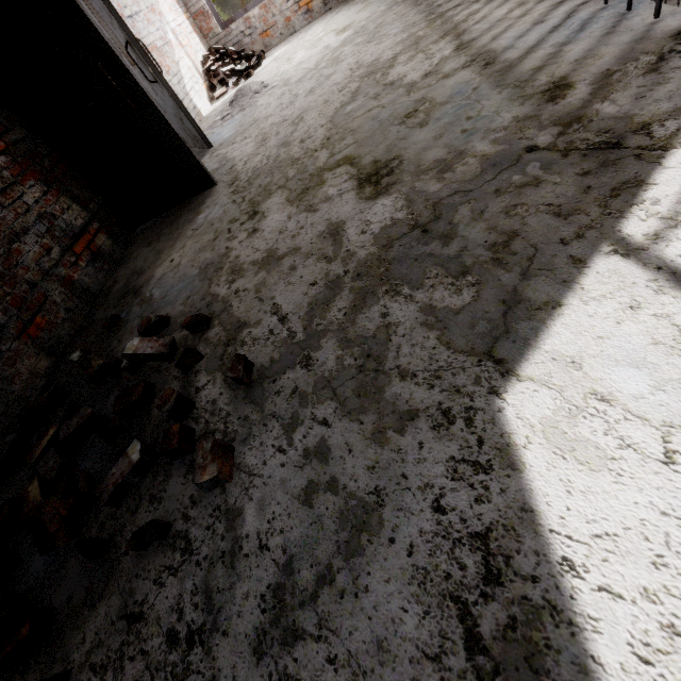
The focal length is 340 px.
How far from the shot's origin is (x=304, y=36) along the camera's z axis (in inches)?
261

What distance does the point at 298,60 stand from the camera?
18.4 ft

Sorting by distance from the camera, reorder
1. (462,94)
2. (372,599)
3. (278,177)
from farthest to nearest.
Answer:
(278,177), (462,94), (372,599)

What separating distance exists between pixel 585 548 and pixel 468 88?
9.29ft

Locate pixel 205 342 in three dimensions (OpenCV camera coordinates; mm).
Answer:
(-803, 10, 2031)

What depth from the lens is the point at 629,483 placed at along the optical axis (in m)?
0.85

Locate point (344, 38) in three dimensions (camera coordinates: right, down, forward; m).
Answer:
(0.06, -4.48, 5.05)

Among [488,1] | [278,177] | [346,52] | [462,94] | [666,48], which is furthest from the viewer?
[346,52]

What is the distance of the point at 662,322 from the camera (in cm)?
103

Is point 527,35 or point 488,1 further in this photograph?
point 488,1

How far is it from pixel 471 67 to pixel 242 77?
6.01 m

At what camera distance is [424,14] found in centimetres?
399

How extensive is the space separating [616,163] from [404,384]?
1.33 meters

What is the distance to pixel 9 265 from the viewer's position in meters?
2.69

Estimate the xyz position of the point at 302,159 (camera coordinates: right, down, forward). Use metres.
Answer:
(-0.34, -1.62, 3.04)

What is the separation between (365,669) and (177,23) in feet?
30.8

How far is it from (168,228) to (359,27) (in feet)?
14.3

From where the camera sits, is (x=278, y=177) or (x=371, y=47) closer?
(x=278, y=177)

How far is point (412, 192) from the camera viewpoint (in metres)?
2.00

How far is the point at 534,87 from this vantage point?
2074mm

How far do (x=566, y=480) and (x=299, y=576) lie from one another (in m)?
0.83

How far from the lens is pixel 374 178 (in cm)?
229

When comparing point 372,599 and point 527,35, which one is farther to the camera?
point 527,35
